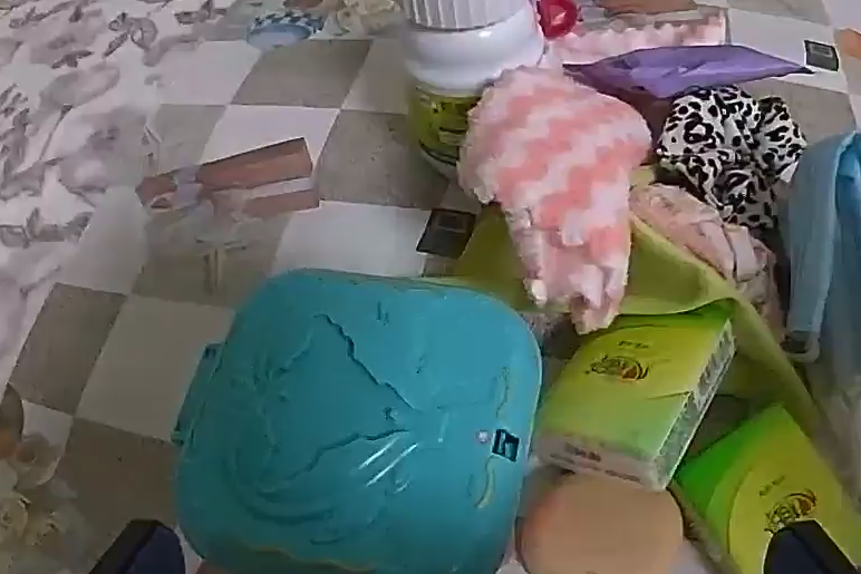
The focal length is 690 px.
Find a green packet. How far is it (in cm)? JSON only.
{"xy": [626, 407], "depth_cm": 20.1}
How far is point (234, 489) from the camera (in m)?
0.146
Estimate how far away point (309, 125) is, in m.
0.331
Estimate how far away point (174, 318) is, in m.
0.278
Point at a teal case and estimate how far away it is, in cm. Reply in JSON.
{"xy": [352, 431], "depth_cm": 15.0}
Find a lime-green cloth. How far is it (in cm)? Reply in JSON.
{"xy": [669, 281], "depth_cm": 21.5}
